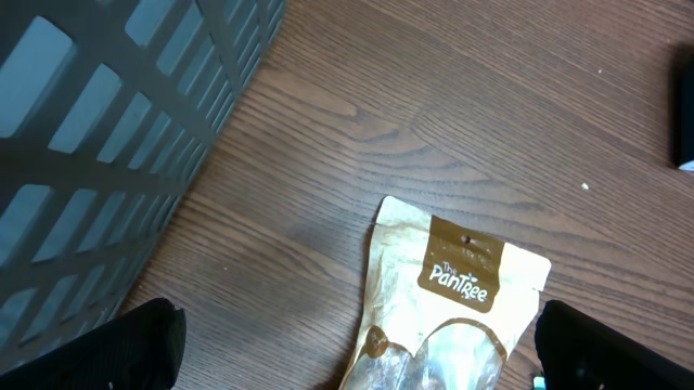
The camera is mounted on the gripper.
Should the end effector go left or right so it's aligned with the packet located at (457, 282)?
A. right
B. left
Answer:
A
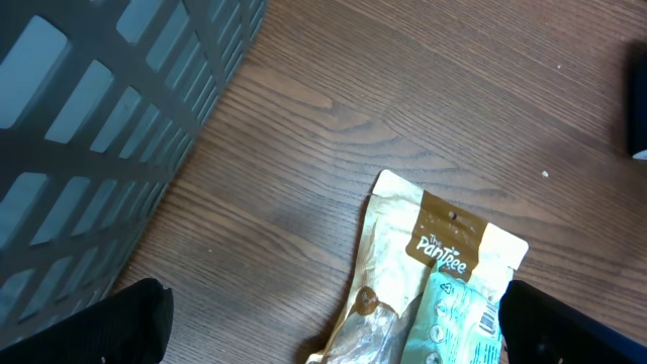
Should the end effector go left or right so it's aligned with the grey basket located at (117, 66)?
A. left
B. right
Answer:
A
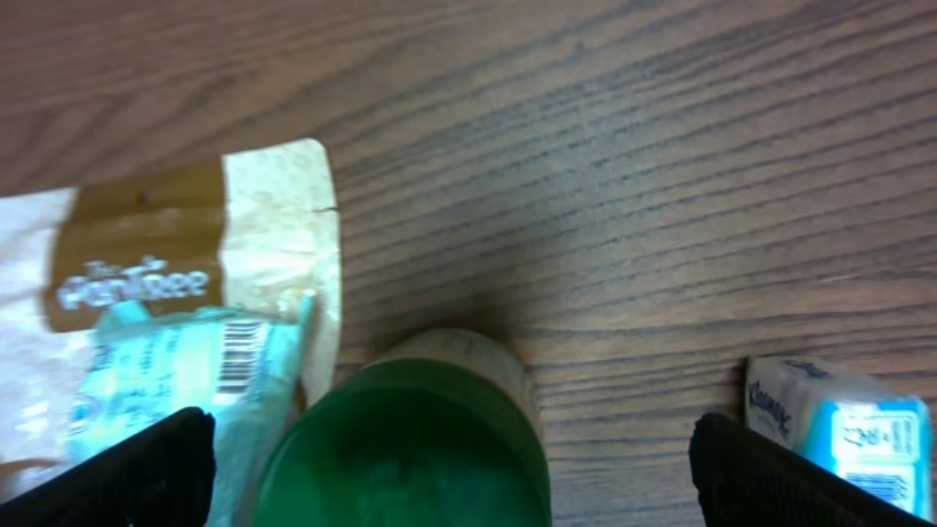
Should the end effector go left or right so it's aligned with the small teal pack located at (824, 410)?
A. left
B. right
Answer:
B
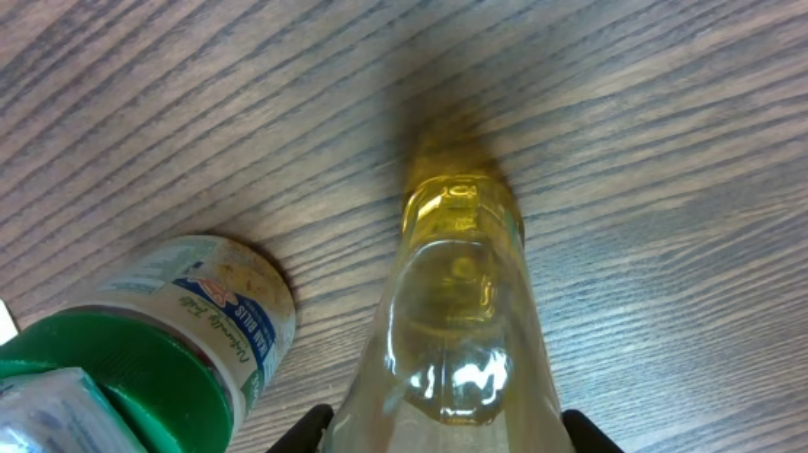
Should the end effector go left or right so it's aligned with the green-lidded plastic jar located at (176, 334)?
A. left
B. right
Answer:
A
